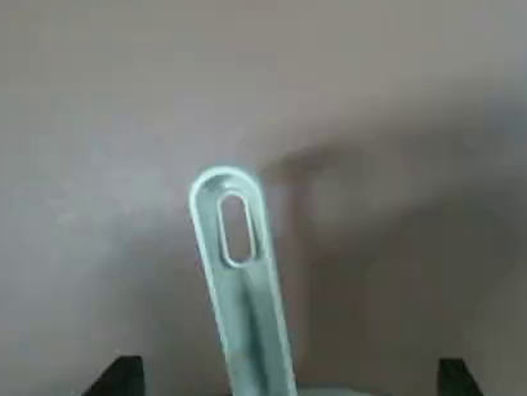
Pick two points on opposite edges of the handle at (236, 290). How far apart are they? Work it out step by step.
True size ≈ 3.0 cm
Edges: (210, 296), (277, 281)
Size in the image = √((277 − 210)² + (296 − 281)²) = 69 px
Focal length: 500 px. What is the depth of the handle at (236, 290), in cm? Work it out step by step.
Distance from the camera = focal length × true size / size in the image = 500 × 3.0 / 69 = 21.7 cm
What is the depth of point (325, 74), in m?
0.293
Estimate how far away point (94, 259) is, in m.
0.294
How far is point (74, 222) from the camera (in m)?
0.292
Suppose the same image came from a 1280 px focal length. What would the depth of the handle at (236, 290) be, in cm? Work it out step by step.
Distance from the camera = focal length × true size / size in the image = 1280 × 3.0 / 69 = 55.7 cm
